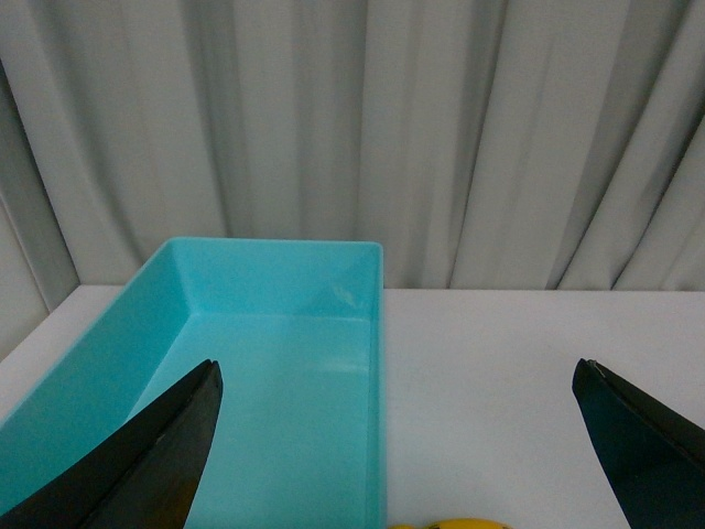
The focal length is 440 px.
Is the point at (487, 421) located more distant from the camera compared to the turquoise bin at (270, 331)? (Y/N)
N.
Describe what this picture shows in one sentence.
An empty turquoise bin sits on a white table in front of grey curtains, with two dark gripper fingers in the foreground and part of a yellow object at the bottom edge.
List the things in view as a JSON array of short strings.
["turquoise bin", "white table", "grey curtains", "dark gripper fingers", "partly visible yellow object"]
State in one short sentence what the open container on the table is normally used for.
It is normally used for holding or storing things.
